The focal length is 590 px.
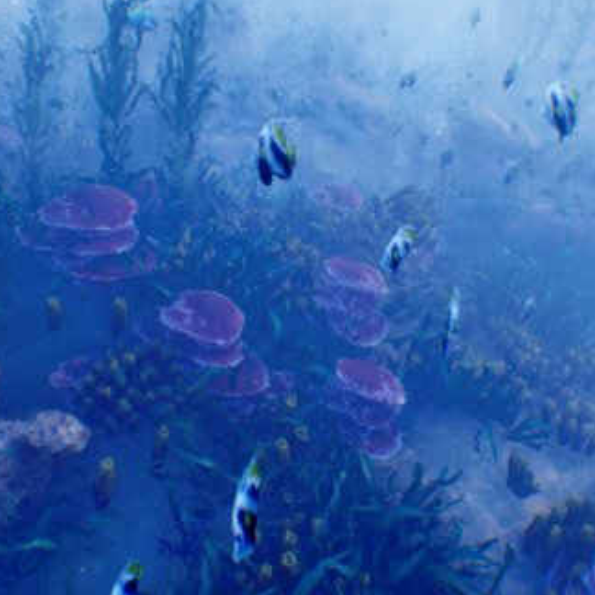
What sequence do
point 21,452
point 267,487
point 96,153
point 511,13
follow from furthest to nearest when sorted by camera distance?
1. point 511,13
2. point 96,153
3. point 267,487
4. point 21,452

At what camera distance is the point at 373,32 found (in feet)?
142

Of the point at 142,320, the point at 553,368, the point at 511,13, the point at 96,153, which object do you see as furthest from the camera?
the point at 511,13

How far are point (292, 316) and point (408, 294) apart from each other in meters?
2.08

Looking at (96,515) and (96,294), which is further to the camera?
(96,294)

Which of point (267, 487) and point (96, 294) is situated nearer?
point (267, 487)

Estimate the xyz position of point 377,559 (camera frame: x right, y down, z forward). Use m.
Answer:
(0.81, 2.55, 6.29)

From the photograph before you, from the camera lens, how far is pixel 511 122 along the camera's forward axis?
19.1 m

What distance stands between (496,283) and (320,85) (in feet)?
33.6

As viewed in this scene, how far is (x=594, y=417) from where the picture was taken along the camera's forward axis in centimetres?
884

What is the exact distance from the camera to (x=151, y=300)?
26.9 ft

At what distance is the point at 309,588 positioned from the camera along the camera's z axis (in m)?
6.01

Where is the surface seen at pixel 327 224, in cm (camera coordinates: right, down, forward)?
(58, -140, 1080)

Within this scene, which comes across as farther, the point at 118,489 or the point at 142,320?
the point at 142,320

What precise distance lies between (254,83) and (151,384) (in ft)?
53.8

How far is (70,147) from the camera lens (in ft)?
44.3

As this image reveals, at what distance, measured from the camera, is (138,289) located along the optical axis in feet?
27.3

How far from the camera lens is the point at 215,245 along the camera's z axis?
914 centimetres

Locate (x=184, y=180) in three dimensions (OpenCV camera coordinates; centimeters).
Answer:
(-184, -196, 950)

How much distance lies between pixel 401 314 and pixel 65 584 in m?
6.30

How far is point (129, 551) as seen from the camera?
6401 mm

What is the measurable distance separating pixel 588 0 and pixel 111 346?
1889 centimetres

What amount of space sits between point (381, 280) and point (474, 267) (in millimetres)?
2733
